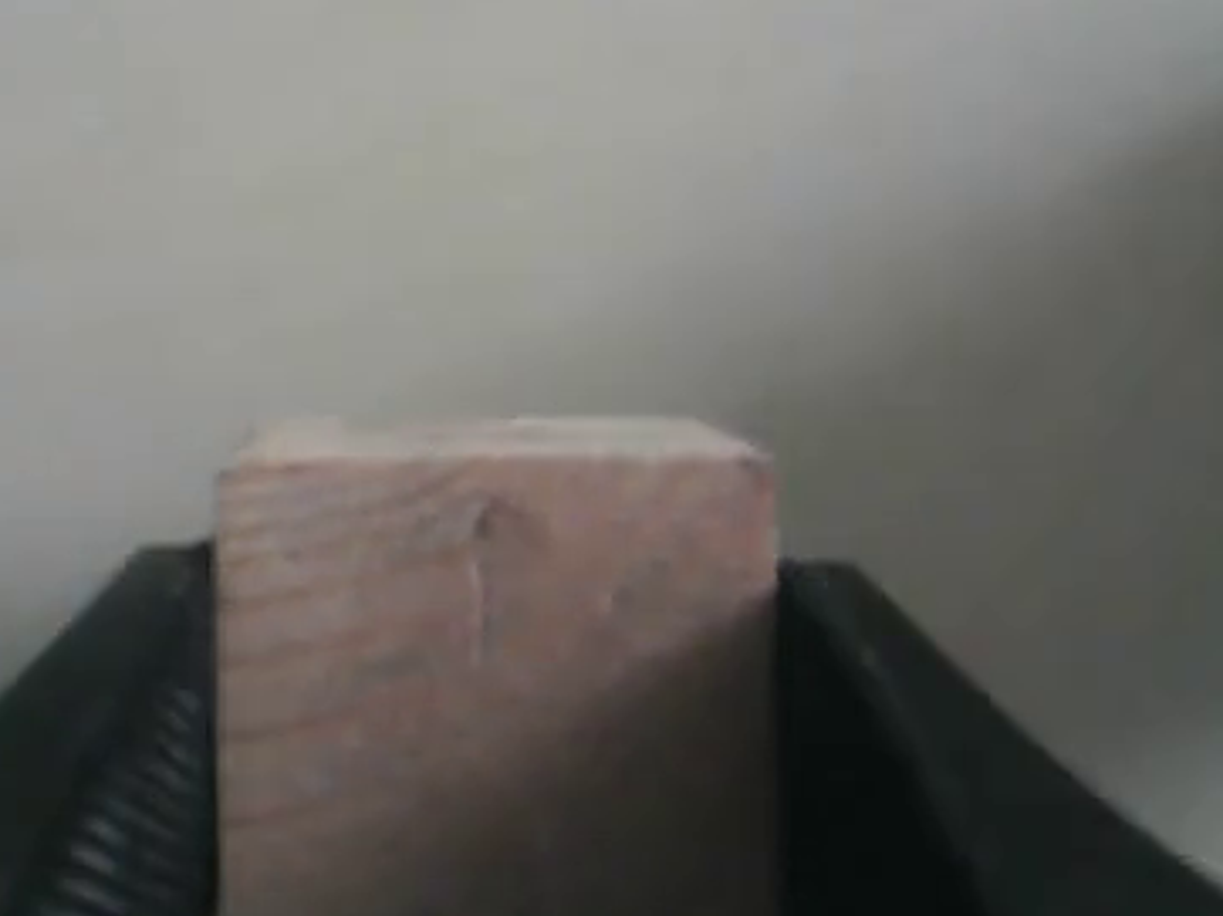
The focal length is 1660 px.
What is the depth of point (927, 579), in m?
0.190
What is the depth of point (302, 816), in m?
0.081
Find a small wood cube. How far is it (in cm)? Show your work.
Pixel: (498, 630)
Edges: (222, 729), (773, 725)
Span in pixels = sqrt((773 - 222)^2 + (729 - 725)^2) = 551 px
True span: about 3.5 cm
Depth = focal length * true span / span in pixels = 1660 * 3.5 / 551 = 10.5 cm
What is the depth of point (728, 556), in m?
0.108
